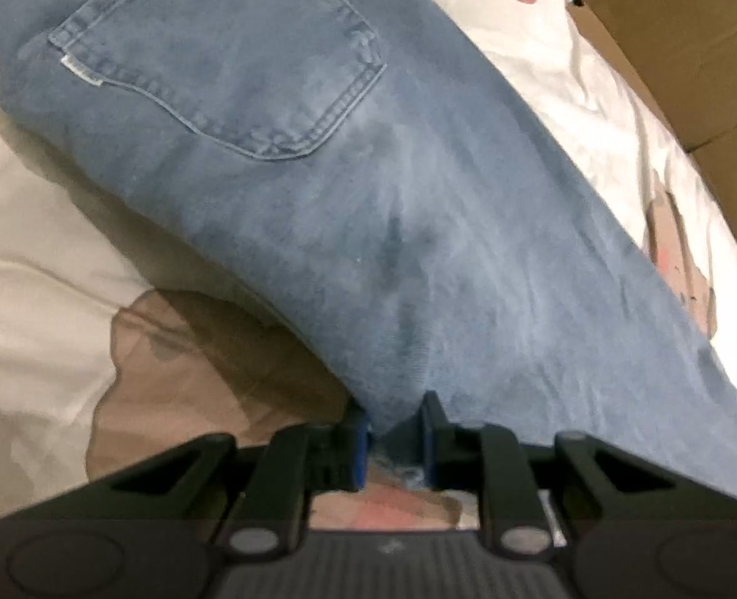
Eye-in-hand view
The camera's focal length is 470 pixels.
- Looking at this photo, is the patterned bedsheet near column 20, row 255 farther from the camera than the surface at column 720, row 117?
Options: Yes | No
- No
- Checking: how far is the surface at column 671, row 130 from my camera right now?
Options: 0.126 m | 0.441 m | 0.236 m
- 0.441 m
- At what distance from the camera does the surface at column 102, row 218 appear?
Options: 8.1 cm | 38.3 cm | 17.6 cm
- 17.6 cm
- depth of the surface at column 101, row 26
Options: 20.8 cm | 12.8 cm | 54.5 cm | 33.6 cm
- 12.8 cm
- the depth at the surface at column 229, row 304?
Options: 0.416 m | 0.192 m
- 0.192 m
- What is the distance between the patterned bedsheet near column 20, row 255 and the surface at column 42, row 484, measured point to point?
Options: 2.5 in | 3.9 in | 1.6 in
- 3.9 in
